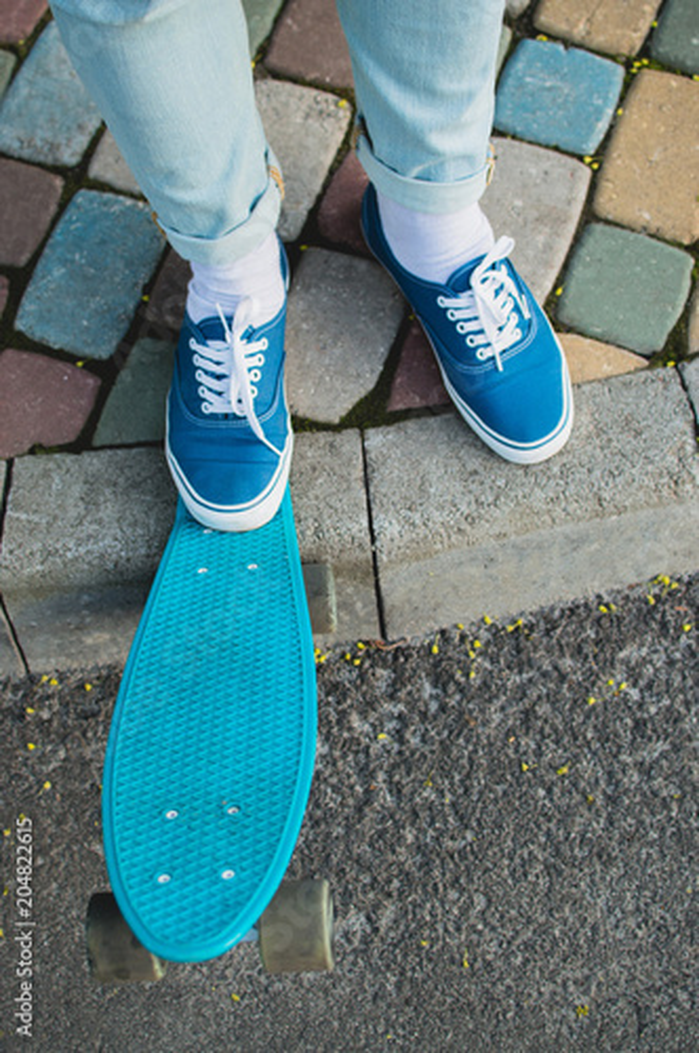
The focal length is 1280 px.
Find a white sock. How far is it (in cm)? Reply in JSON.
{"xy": [434, 239], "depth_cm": 111.5}
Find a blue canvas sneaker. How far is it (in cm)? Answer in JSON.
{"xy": [230, 420], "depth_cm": 113.3}
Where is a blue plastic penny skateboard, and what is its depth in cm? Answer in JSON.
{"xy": [213, 763], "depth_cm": 100.8}
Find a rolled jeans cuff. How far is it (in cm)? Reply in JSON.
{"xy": [422, 186], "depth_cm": 103.9}
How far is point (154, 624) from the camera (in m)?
1.085
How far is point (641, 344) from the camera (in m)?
1.207
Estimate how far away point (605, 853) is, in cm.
112.9
